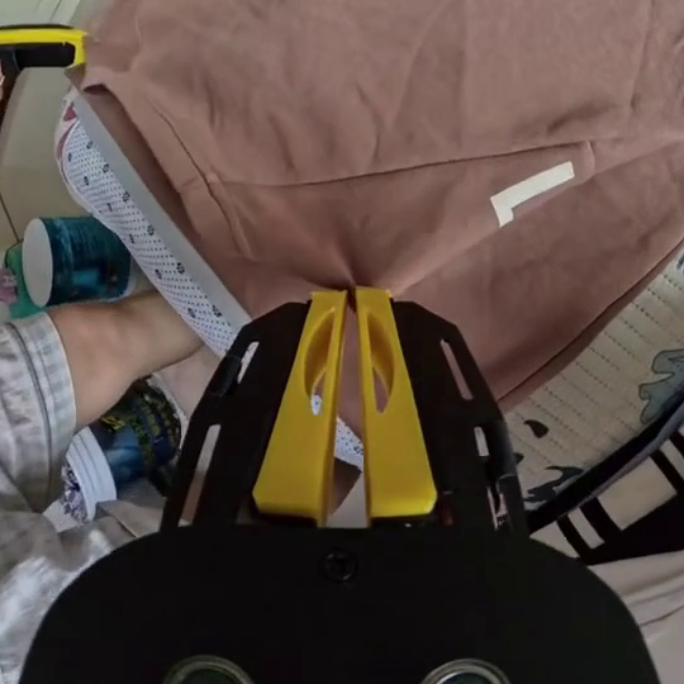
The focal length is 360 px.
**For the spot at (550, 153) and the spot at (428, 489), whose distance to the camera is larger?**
The spot at (550, 153).

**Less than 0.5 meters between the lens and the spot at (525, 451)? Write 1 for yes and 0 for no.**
1

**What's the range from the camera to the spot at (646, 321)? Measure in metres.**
Around 0.175 meters.

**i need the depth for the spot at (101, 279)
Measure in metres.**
Around 0.816 meters.

